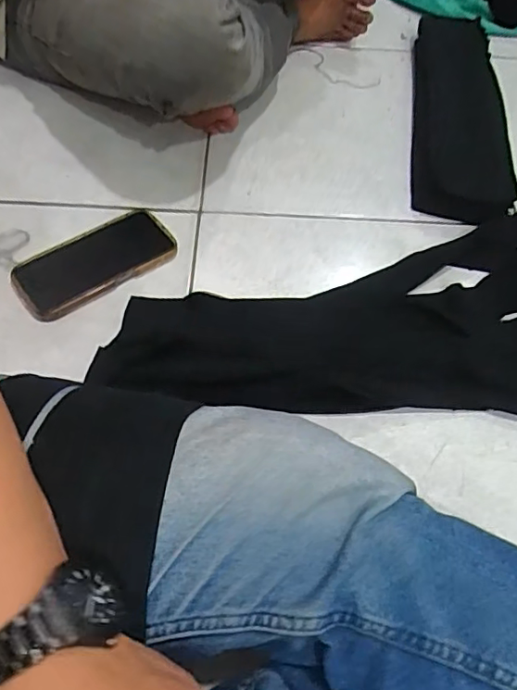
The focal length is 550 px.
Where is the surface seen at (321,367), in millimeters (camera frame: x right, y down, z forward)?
(61, 21, 541)

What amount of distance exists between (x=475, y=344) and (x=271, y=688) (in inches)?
14.19

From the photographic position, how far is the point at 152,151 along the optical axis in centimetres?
70.3

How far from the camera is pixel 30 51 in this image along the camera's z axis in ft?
2.28

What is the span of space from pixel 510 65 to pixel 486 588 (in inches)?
30.95

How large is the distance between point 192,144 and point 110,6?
0.21 m

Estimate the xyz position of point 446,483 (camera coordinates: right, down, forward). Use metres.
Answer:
(0.166, 0.122, 0.490)

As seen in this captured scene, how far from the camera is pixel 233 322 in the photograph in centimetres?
56.2

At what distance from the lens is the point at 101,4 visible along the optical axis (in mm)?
531

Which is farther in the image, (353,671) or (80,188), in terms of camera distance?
(80,188)

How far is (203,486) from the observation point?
30.6 cm

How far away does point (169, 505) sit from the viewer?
30.4 cm

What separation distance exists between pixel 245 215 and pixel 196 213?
57 millimetres

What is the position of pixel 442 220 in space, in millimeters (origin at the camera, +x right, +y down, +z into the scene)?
(221, -149, 654)

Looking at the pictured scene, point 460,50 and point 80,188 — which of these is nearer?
point 80,188

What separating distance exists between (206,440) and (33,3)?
57.5cm

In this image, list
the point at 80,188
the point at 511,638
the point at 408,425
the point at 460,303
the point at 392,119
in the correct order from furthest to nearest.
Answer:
the point at 392,119
the point at 80,188
the point at 460,303
the point at 408,425
the point at 511,638

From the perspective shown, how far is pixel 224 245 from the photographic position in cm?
62.3

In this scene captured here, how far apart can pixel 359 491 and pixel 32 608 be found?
173mm

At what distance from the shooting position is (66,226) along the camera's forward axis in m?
0.62

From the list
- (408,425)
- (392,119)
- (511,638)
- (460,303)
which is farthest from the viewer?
(392,119)

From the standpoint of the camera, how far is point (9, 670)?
0.24 metres
